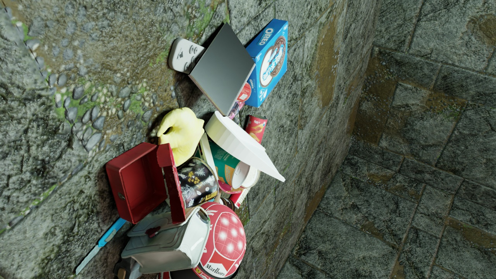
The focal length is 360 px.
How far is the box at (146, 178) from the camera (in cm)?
81.5
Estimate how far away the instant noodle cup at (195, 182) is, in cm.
97.6
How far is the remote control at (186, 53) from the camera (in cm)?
86.7
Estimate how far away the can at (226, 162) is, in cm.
107.2
